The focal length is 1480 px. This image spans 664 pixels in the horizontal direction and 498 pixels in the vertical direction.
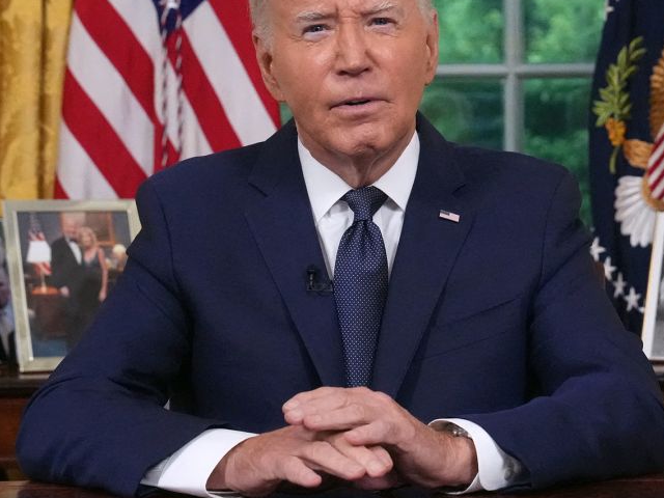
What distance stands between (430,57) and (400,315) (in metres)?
0.44

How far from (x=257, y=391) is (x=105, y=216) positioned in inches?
60.5

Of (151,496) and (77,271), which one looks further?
(77,271)

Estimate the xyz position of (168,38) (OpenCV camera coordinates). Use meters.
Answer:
(-0.43, -0.55, 3.85)

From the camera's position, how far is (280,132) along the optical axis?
2301 mm

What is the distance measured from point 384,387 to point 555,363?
24 centimetres

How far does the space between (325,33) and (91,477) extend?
0.75m

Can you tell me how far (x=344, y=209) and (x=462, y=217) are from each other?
178 millimetres

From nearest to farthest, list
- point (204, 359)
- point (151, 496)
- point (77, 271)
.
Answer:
point (151, 496) → point (204, 359) → point (77, 271)

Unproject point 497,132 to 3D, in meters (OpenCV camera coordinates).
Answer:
(0.49, -0.34, 4.33)

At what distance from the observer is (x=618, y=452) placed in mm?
1799

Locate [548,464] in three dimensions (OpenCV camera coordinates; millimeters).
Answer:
(250, 249, 1710)

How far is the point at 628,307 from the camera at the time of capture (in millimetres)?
3761

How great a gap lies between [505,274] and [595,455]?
1.33 ft

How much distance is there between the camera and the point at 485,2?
170 inches

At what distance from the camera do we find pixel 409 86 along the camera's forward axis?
216cm

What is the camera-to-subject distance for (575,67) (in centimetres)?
427

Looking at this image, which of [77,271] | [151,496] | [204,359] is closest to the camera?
[151,496]

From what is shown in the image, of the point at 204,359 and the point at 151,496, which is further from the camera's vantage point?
the point at 204,359

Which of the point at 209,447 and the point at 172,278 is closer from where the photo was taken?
the point at 209,447

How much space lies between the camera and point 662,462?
190 cm

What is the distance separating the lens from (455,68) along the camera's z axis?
4308 millimetres

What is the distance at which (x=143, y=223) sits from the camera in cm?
220
